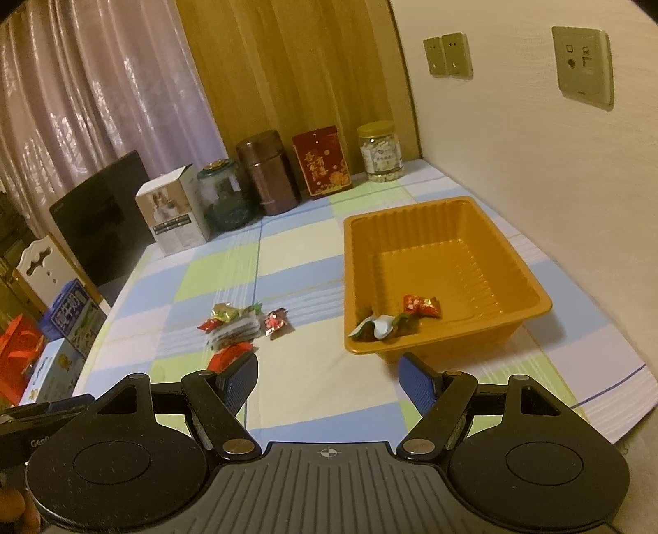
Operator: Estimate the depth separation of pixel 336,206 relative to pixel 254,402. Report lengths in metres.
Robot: Around 0.337 metres.
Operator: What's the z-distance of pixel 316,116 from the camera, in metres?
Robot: Around 0.686 metres.
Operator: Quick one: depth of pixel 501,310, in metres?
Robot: Around 0.335 metres.
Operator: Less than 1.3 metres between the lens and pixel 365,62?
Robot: Yes.
